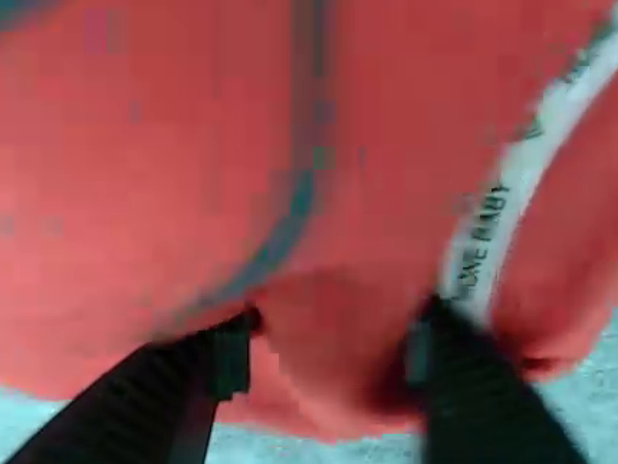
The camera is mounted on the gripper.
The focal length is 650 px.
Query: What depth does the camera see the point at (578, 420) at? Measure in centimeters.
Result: I'd say 16.1 centimeters.
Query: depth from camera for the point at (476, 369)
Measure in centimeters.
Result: The point at (476, 369) sits about 10.5 centimeters away.
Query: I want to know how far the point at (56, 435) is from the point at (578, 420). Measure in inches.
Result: Somewhere around 4.8 inches.
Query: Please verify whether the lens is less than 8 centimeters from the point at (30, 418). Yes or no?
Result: no
